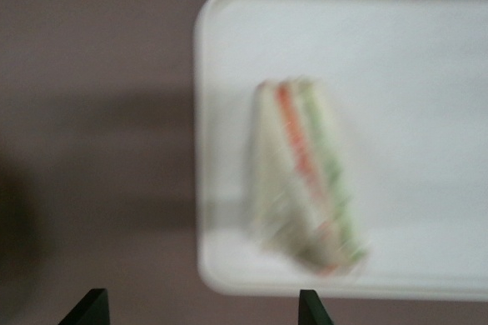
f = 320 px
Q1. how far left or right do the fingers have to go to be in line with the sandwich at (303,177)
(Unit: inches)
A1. Should be 2.4 inches to the right.

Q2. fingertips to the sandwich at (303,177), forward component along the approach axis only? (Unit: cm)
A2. 6.5 centimeters ahead.

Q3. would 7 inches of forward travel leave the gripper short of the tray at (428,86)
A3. No

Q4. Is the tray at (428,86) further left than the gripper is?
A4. No

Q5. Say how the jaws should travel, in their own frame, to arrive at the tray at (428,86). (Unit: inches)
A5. Shift 6.8 inches to the right, 4.7 inches up and 4.6 inches forward.

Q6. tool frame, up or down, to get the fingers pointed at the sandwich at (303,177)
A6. Move up.

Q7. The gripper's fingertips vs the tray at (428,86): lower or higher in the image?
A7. The gripper's fingertips are lower in the image.

